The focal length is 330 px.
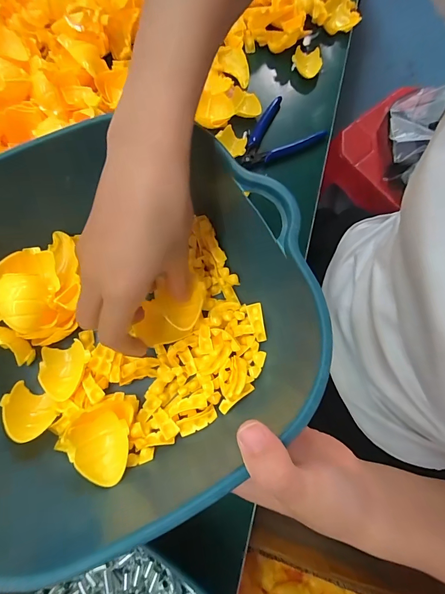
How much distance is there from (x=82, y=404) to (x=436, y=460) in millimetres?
369

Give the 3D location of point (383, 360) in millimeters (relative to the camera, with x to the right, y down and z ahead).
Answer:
(163, 65, 339)

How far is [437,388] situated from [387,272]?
0.370 feet

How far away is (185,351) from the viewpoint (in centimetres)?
26.4

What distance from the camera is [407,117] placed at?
0.68 meters

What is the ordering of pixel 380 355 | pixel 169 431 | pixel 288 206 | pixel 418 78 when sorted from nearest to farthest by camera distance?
1. pixel 288 206
2. pixel 169 431
3. pixel 380 355
4. pixel 418 78

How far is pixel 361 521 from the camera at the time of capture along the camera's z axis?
184mm

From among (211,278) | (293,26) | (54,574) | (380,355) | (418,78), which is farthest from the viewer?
(418,78)

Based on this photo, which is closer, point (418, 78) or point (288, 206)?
point (288, 206)

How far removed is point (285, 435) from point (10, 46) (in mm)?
481

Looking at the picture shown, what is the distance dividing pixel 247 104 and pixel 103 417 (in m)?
0.40

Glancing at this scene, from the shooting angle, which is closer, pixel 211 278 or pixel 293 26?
pixel 211 278

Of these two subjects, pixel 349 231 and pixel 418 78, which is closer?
pixel 349 231

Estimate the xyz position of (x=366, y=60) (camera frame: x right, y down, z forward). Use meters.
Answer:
(0.628, -1.031, 1.455)

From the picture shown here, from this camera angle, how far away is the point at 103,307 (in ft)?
0.67

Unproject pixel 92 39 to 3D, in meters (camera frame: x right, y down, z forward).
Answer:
(-0.157, -0.309, 0.401)

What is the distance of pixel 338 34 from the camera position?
1.525 ft

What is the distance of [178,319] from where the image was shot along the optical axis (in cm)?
26.6

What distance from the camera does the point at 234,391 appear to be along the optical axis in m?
0.24

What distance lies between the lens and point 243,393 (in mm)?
246

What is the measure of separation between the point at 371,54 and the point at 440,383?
66.88 inches

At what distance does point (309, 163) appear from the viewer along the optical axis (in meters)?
0.42

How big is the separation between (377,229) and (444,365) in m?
0.25
